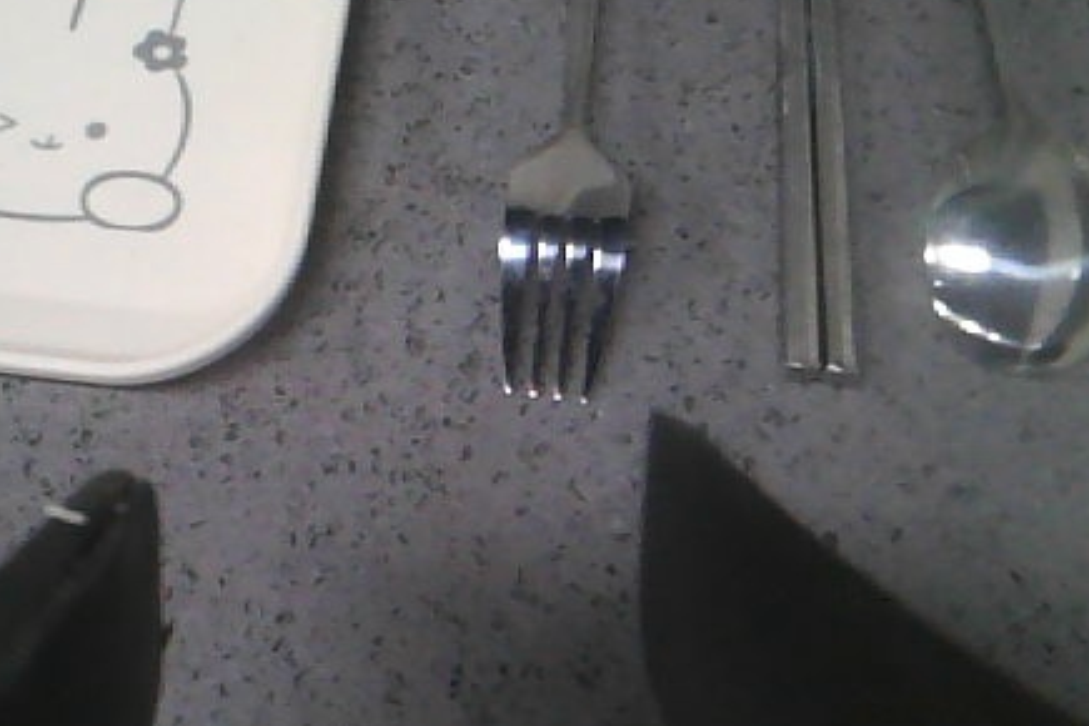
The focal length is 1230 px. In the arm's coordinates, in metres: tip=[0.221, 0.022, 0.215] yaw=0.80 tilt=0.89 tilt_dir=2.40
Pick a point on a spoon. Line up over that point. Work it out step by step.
Spoon: at (1020, 259)
Spot straight below the gripper: (436, 723)
Offset right in the picture ~ 0.115 m
Offset up in the picture ~ 0.081 m
Picture right, in the arm's axes = (cos(yaw), sin(yaw)) = (cos(0.80), sin(0.80)) = (0.697, 0.717)
Picture up, in the arm's axes = (-sin(yaw), cos(yaw)) = (-0.717, 0.697)
Move = offset right * picture right + offset up * picture up = 0.115 * (0.697, 0.717) + 0.081 * (-0.717, 0.697) = (0.022, 0.139) m
Goal = tip + move = (0.221, 0.022) + (0.022, 0.139) = (0.243, 0.161) m
Length of the move = sqrt(0.022**2 + 0.139**2) = 0.141 m
Lined up before the move (within 0.02 m)? 0.141 >= 0.02, so no
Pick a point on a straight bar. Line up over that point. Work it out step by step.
Straight bar: at (827, 118)
Spot straight below the gripper: (436, 723)
Offset right in the picture ~ 0.085 m
Offset up in the picture ~ 0.113 m
Picture right, in the arm's axes = (cos(yaw), sin(yaw)) = (cos(0.80), sin(0.80)) = (0.697, 0.717)
Picture up, in the arm's axes = (-sin(yaw), cos(yaw)) = (-0.717, 0.697)
Move = offset right * picture right + offset up * picture up = 0.085 * (0.697, 0.717) + 0.113 * (-0.717, 0.697) = (-0.022, 0.140) m
Goal = tip + move = (0.221, 0.022) + (-0.022, 0.140) = (0.199, 0.162) m
Length of the move = sqrt((-0.022)**2 + 0.140**2) = 0.142 m
Lined up before the move (within 0.02 m)? 0.142 >= 0.02, so no
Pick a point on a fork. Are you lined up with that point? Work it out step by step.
Fork: at (569, 244)
Spot straight below the gripper: (436, 723)
Offset right in the picture ~ 0.029 m
Offset up in the picture ~ 0.082 m
Picture right, in the arm's axes = (cos(yaw), sin(yaw)) = (cos(0.80), sin(0.80)) = (0.697, 0.717)
Picture up, in the arm's axes = (-sin(yaw), cos(yaw)) = (-0.717, 0.697)
Move = offset right * picture right + offset up * picture up = 0.029 * (0.697, 0.717) + 0.082 * (-0.717, 0.697) = (-0.039, 0.078) m
Goal = tip + move = (0.221, 0.022) + (-0.039, 0.078) = (0.182, 0.100) m
Length of the move = sqrt((-0.039)**2 + 0.078**2) = 0.087 m
Lined up (within 0.02 m)? 0.087 >= 0.02, so no
